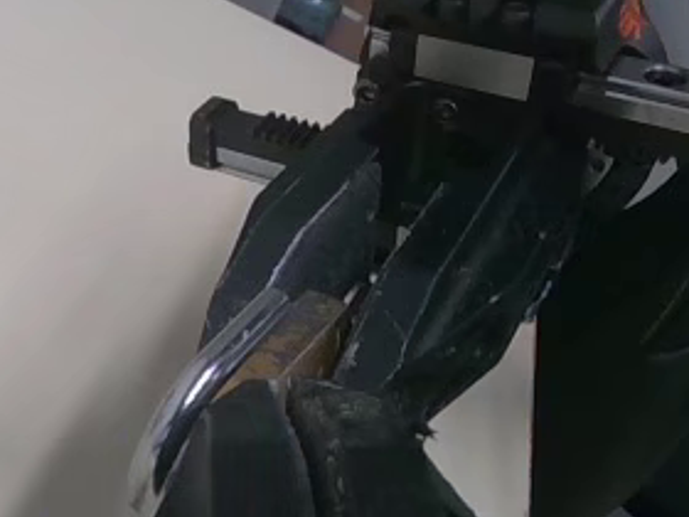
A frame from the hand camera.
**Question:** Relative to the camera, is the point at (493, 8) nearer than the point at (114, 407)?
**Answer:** yes

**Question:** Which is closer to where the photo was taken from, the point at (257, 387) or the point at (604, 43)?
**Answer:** the point at (257, 387)

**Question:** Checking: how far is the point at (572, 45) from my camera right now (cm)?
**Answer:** 14.9 cm

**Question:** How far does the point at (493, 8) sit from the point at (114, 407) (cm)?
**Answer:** 15.2 cm

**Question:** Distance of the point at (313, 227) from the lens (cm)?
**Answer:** 13.2 cm

